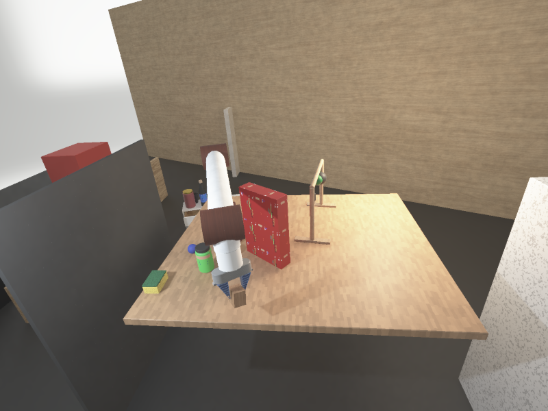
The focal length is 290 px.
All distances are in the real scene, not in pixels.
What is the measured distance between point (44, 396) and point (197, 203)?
1.566 m

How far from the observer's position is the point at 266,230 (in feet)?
3.631

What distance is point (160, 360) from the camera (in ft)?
5.746

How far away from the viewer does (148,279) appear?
42.53 inches

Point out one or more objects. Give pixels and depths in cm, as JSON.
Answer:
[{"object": "sponge", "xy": [155, 281], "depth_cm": 106.4}, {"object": "box", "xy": [266, 223], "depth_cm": 109.3}, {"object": "block", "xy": [237, 295], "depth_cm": 86.4}, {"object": "jar", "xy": [204, 257], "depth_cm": 111.2}]

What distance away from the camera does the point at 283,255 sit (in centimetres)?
112.4

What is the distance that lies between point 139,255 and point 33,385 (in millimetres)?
975

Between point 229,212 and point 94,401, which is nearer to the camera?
point 229,212

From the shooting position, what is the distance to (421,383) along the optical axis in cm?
152.9

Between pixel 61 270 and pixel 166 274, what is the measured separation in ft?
1.351

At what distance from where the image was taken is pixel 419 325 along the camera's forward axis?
0.866 metres

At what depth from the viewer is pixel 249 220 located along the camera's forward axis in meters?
1.164

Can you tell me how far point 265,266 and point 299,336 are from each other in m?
0.917

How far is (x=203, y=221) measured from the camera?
2.510ft

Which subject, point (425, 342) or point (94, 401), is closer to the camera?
point (94, 401)

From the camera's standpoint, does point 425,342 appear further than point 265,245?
Yes

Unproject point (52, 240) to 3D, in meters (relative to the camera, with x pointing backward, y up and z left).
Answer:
(-1.088, -0.130, 0.835)

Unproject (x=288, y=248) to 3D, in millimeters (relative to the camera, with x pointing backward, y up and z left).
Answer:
(-1135, -171, -58)
